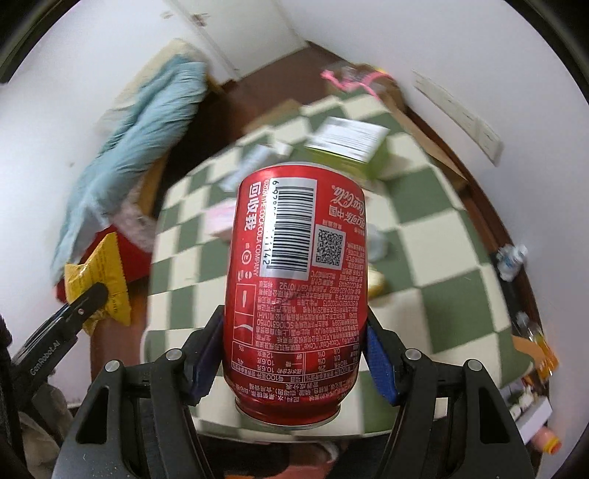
the point at (219, 161) or the point at (251, 168) in front - The point at (251, 168)
depth of the point at (132, 207) - 73 cm
table position in the image - (441, 235)
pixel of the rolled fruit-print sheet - Not in the image
red Coca-Cola can (x, y) - (298, 279)
